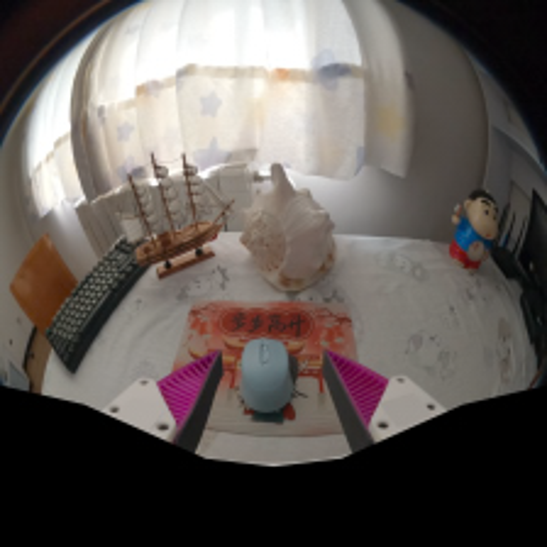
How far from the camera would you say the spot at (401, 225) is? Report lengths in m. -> 0.708 m
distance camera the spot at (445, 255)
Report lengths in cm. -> 43.3 cm
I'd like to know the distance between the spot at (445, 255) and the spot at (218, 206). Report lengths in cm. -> 57.8 cm
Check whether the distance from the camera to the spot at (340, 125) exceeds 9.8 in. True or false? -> true
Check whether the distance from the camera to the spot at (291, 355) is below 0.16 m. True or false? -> false
